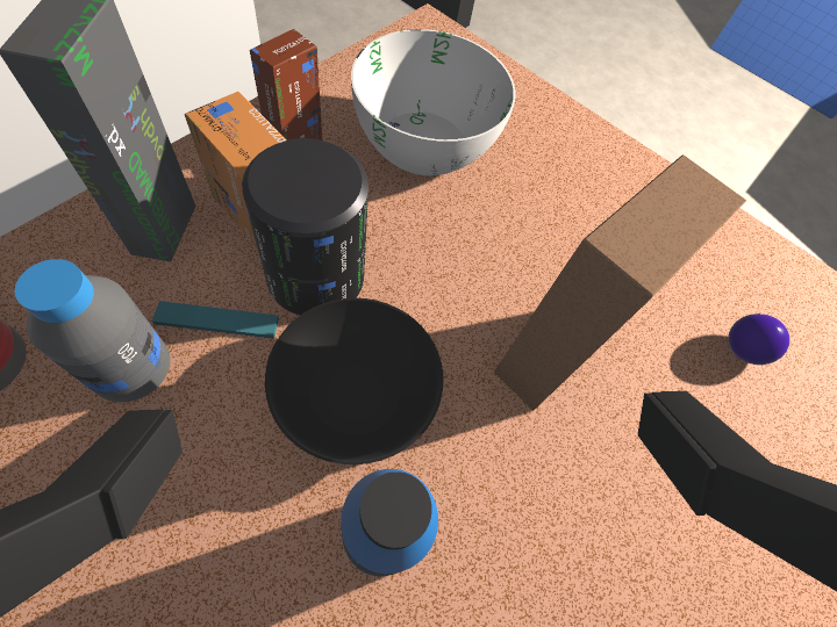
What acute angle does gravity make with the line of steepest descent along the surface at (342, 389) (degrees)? 90
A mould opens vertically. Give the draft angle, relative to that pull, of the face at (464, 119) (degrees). 38
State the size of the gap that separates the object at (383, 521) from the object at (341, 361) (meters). 0.013
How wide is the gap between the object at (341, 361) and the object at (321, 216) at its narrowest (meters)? 0.006
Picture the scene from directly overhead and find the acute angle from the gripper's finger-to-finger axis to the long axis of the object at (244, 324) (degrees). 7
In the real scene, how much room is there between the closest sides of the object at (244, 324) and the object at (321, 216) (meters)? 0.007
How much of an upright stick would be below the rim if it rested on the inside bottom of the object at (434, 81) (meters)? 0.065
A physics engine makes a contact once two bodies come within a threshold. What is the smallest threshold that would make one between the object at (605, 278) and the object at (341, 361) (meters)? 0.046
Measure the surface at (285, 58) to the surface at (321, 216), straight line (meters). 0.156
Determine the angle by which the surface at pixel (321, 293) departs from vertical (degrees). 0
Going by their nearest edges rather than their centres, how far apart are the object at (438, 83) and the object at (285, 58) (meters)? 0.025
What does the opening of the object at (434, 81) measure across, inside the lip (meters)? 0.132
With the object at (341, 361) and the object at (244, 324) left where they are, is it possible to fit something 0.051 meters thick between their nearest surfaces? No
